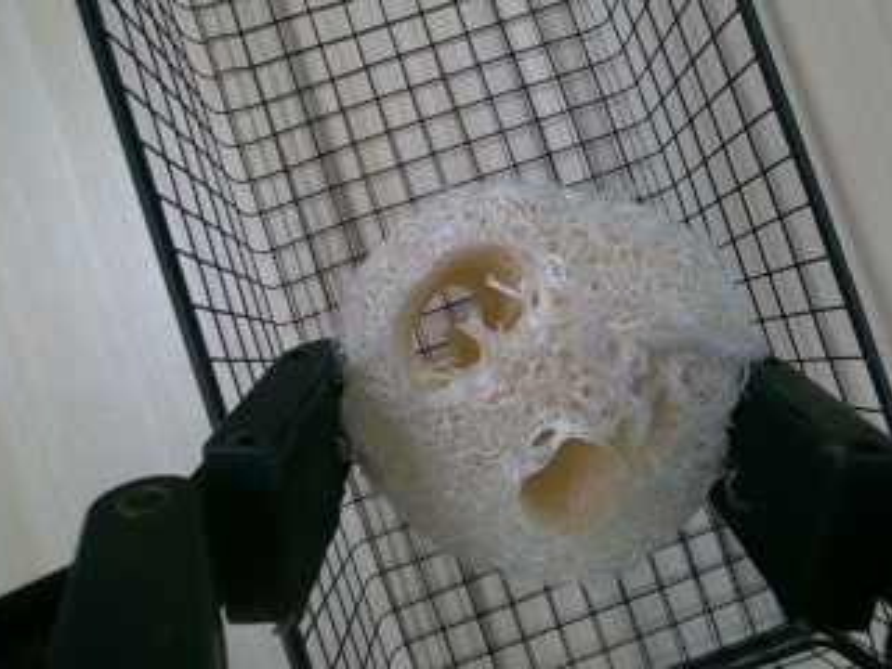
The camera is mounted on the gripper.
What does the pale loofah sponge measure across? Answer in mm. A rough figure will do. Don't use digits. fifty-five millimetres
